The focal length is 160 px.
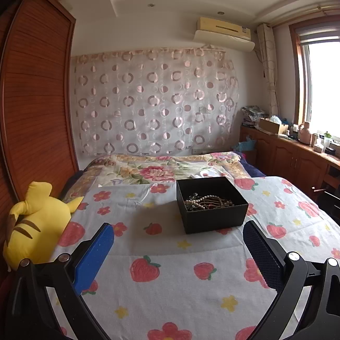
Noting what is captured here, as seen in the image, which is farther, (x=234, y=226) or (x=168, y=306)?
(x=234, y=226)

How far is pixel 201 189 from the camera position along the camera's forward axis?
392mm

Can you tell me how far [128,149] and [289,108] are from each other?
2.280 m

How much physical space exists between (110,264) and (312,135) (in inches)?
74.90

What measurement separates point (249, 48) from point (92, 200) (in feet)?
8.512

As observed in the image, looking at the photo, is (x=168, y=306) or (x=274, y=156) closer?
(x=168, y=306)

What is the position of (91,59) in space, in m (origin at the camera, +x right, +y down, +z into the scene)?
(-1.073, -1.499, 1.599)

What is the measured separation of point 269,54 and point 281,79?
39.4cm

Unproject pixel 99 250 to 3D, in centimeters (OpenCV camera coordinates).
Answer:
(-4.5, 5.0, 8.4)

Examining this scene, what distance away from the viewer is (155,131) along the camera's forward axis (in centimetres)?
211.8

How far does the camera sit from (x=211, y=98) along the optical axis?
200.3 centimetres

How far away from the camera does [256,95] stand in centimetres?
203.9

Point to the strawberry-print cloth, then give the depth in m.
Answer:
[169, 288], 0.189 m

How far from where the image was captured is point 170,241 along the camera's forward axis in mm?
279

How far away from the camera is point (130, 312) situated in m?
0.148

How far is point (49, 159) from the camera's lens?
0.829 metres

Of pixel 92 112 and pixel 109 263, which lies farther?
pixel 92 112

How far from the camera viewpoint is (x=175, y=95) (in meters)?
1.958
